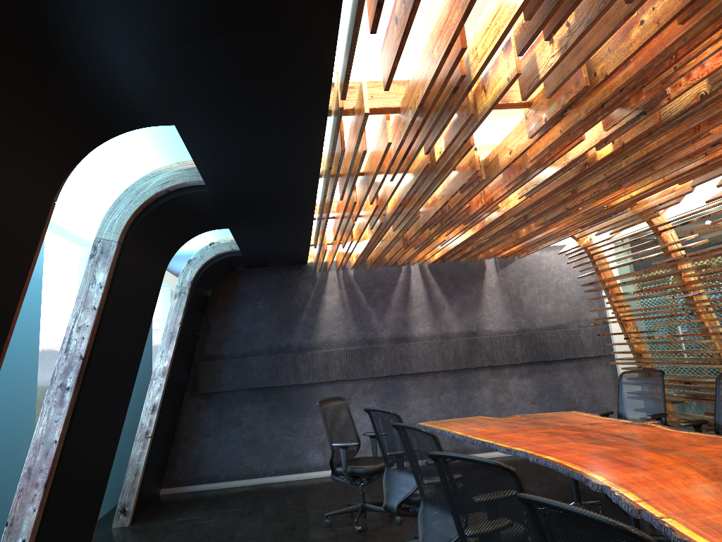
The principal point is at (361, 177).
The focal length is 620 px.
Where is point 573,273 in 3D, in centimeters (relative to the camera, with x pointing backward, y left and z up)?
(-1011, -348, -156)

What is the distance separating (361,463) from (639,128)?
445 centimetres

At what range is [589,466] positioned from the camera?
4.20 metres

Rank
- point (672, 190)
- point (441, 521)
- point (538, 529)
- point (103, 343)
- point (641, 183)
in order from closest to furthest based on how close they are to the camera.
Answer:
point (538, 529), point (441, 521), point (103, 343), point (641, 183), point (672, 190)

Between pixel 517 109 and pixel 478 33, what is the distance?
2.55 metres

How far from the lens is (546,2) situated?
243 cm

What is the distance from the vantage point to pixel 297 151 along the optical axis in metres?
4.19

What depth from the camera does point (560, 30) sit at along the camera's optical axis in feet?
9.18

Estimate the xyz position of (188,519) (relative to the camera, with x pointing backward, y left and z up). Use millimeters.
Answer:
(-7133, 1989, -3929)

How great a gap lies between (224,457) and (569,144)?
281 inches

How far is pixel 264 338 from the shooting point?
9.34 metres

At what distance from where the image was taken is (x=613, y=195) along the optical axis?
5.96 metres

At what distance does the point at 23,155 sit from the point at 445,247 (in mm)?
6037

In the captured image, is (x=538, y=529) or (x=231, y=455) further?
(x=231, y=455)

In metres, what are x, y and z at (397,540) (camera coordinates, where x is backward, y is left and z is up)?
(-5.67, -0.33, -3.32)

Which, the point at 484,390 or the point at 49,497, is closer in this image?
the point at 49,497

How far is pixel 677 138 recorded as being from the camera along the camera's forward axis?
429 centimetres

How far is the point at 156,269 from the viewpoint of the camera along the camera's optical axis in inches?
232

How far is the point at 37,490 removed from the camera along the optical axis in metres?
4.17

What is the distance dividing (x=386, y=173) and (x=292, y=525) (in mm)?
4288

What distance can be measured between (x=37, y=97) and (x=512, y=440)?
4.75 meters

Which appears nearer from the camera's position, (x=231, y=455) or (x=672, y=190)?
(x=672, y=190)

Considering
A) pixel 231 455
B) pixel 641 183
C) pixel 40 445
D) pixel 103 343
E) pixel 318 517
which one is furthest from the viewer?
pixel 231 455
